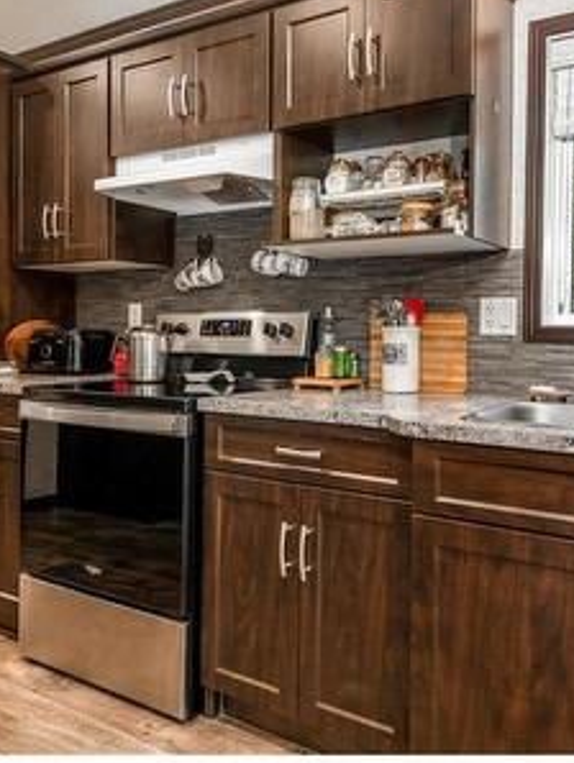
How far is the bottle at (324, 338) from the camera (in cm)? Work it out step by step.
Endpoints: (327, 306), (323, 378)
True size ≈ 25.4 cm
Size in pixels = √((327 − 323)² + (378 − 306)²) = 72 px
Focal length ≈ 660 px
Distance = focal length × true size ÷ size in pixels = 660 × 25.4 ÷ 72 = 232.8 cm
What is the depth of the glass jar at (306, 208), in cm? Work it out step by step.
Endpoints: (305, 176), (307, 239)
True size ≈ 21.3 cm
Size in pixels = √((307 − 305)² + (239 − 176)²) = 63 px
Distance = focal length × true size ÷ size in pixels = 660 × 21.3 ÷ 63 = 223.1 cm
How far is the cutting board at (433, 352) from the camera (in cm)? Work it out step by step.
Endpoints: (367, 352), (469, 352)
True size ≈ 34.2 cm
Size in pixels = 469 − 367 = 102 px
Distance = focal length × true size ÷ size in pixels = 660 × 34.2 ÷ 102 = 221.3 cm
